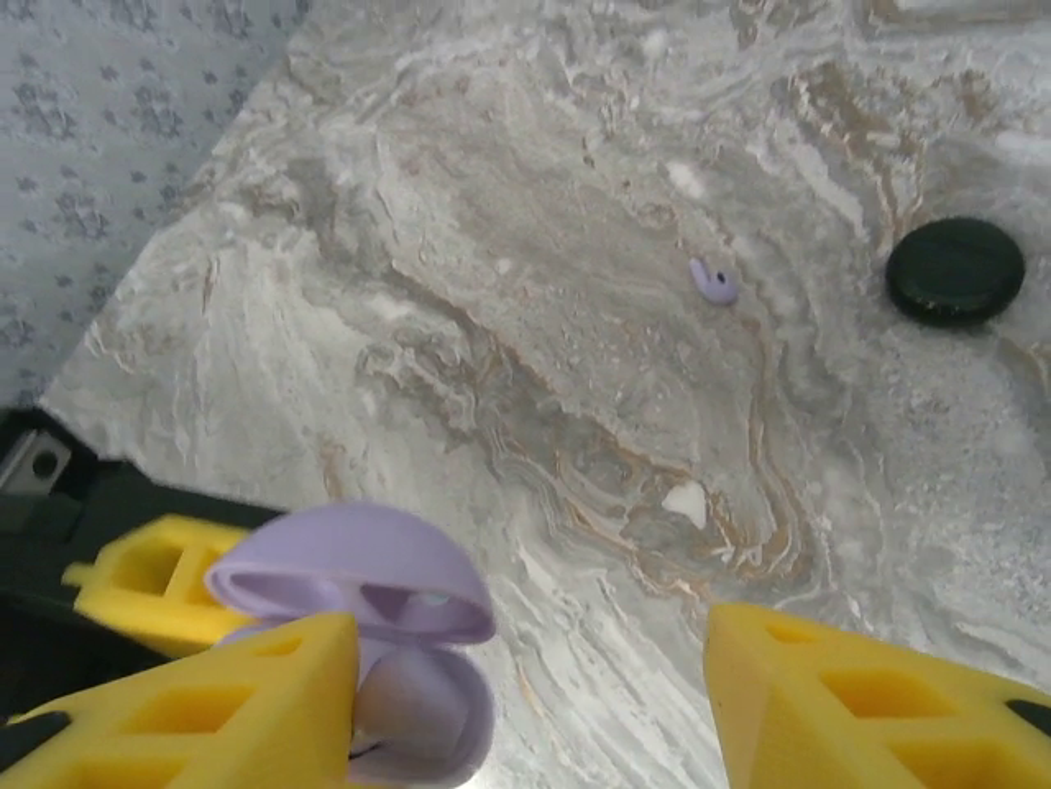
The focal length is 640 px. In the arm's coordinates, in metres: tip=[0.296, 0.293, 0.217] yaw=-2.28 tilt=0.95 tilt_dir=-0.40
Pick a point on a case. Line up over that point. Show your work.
Case: pixel (386, 666)
Going straight down, the gripper lands at: (732, 674)
Error right in the image ~ -0.026 m
Error up in the image ~ -0.003 m
Image right, in the arm's axes = (cos(yaw), sin(yaw)) = (cos(-2.28), sin(-2.28)) = (-0.651, -0.759)
Image up, in the arm's axes = (-sin(yaw), cos(yaw)) = (0.759, -0.651)
Move = error right * image right + error up * image up = -0.026 * (-0.651, -0.759) + (-0.003) * (0.759, -0.651) = (0.015, 0.022) m
Target = tip + move = (0.296, 0.293) + (0.015, 0.022) = (0.311, 0.315) m
Distance to move = sqrt(0.015**2 + 0.022**2) = 0.027 m
Lined up before moving (within 0.02 m)? 0.027 >= 0.02, so no
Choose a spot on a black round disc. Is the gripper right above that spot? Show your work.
Black round disc: pixel (954, 268)
Going straight down, the gripper lands at: (732, 674)
Error right in the image ~ 0.115 m
Error up in the image ~ 0.149 m
Image right, in the arm's axes = (cos(yaw), sin(yaw)) = (cos(-2.28), sin(-2.28)) = (-0.651, -0.759)
Image up, in the arm's axes = (-sin(yaw), cos(yaw)) = (0.759, -0.651)
Move = error right * image right + error up * image up = 0.115 * (-0.651, -0.759) + 0.149 * (0.759, -0.651) = (0.038, -0.184) m
Target = tip + move = (0.296, 0.293) + (0.038, -0.184) = (0.334, 0.109) m
Distance to move = sqrt(0.038**2 + (-0.184)**2) = 0.188 m
Lined up (within 0.02 m)? 0.188 >= 0.02, so no
